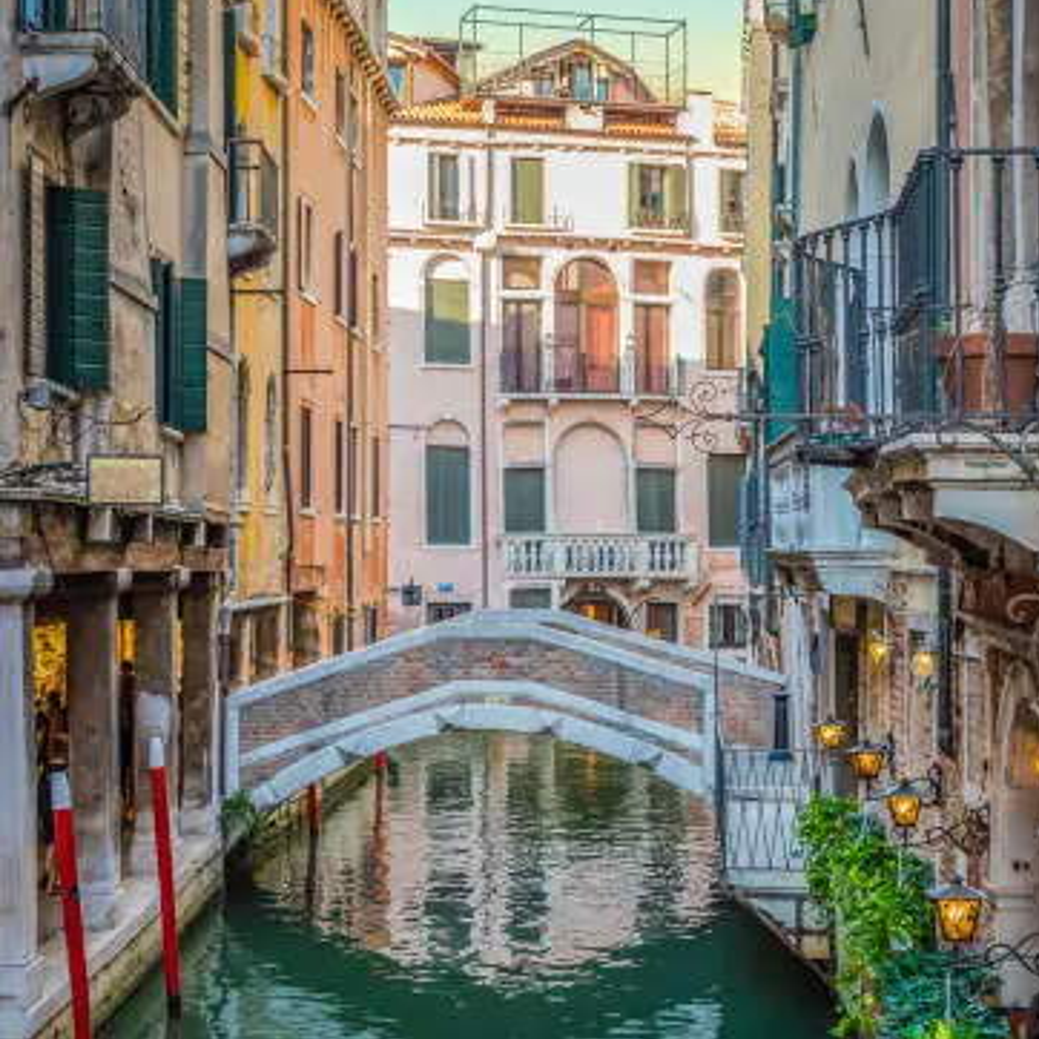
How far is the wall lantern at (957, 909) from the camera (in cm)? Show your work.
Edge pixels: (957, 879), (957, 948)
True size ≈ 27.2 cm
Size in the image = 948 - 879 = 69 px
Focal length ≈ 2290 px
Depth = focal length · true size / size in the image = 2290 · 27.2 / 69 = 902.7 cm
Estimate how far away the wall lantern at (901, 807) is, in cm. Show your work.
Edge pixels: (892, 785), (908, 841)
True size ≈ 28.7 cm
Size in the image = √((908 - 892)² + (841 - 785)²) = 58 px
Depth = focal length · true size / size in the image = 2290 · 28.7 / 58 = 1133.2 cm
